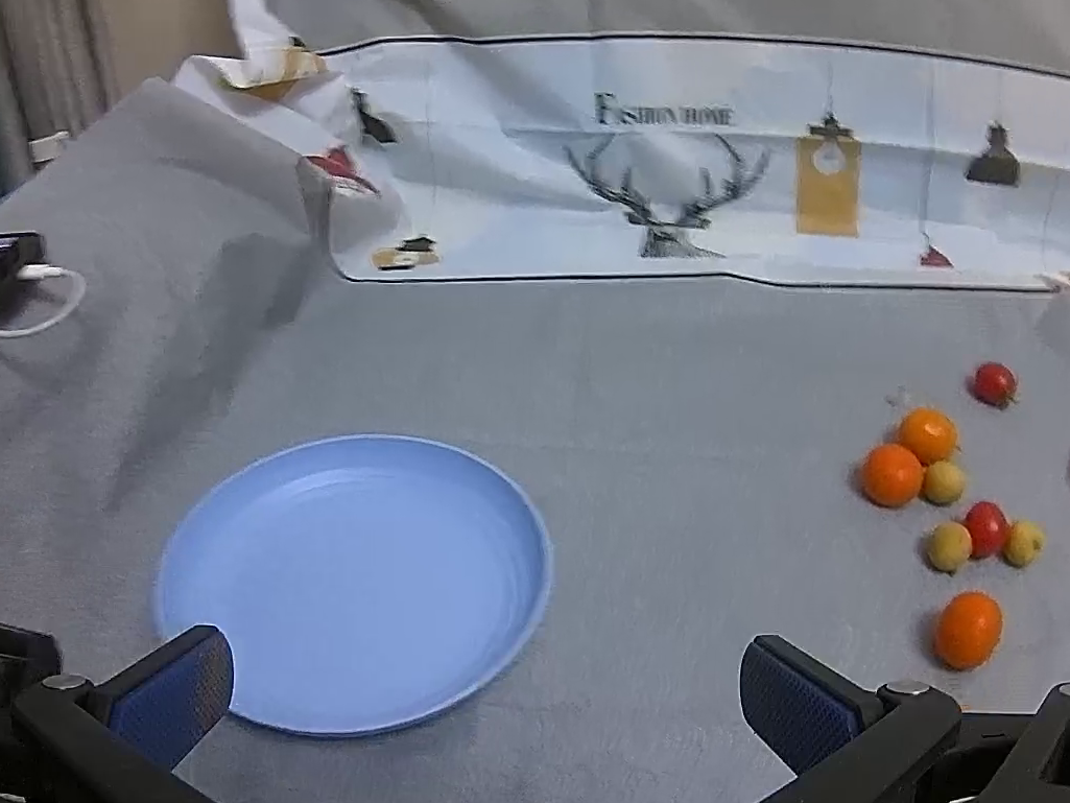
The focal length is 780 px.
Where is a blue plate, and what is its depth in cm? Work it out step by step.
Position in the image: (376, 580)
Edges: (157, 620), (550, 550)
Apparent span = sqrt((550 - 157)^2 + (620 - 550)^2) = 399 px
True span ≈ 19.9 cm
Distance = focal length * true span / apparent span = 780 * 19.9 / 399 = 38.9 cm
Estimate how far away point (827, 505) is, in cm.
42.8
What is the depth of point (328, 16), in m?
0.667
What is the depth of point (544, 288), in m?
0.633
